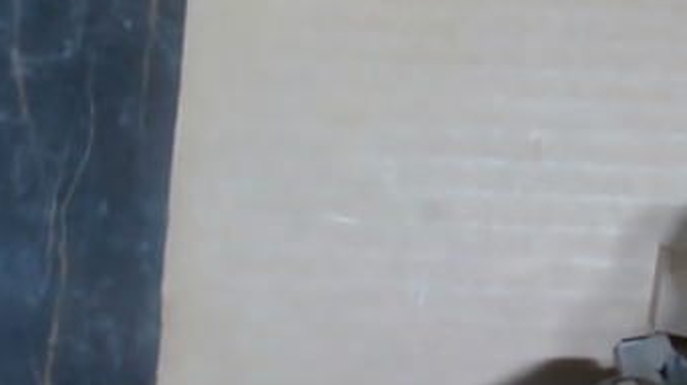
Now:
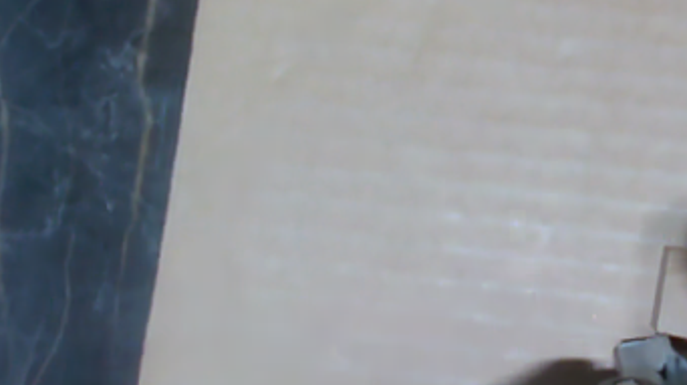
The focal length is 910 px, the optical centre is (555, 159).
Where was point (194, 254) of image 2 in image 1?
[215, 62]
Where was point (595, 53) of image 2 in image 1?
out of view
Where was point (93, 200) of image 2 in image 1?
[110, 20]
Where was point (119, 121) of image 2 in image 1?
out of view
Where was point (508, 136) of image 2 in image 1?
out of view
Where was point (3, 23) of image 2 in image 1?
out of view
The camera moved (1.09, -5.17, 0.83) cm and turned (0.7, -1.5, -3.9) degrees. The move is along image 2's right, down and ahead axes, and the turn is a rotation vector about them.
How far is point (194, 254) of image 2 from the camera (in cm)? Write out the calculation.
Same point in image 1: (215, 62)
Lens distortion: small
Without the rotation = (215, 62) rotated by (-0.7, 1.5, 3.9) degrees = (249, 52)
Shift in y = 52 - 254 = -202 px
Pixels from centre = 52 - 159 = -107 px
Depth = (focal length * move down - pixels from centre * move ahead) / shift = (910 * (-5.17) - (-107) * 0.83) / (-202) = (-4704.7 - (-88.81)) / (-202) = -4615.89 / (-202) = 22.9 cm
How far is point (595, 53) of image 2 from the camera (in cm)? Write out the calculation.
Same point in image 1: out of view, so can't triangulate
Depth by eye ≈ 23.2 cm
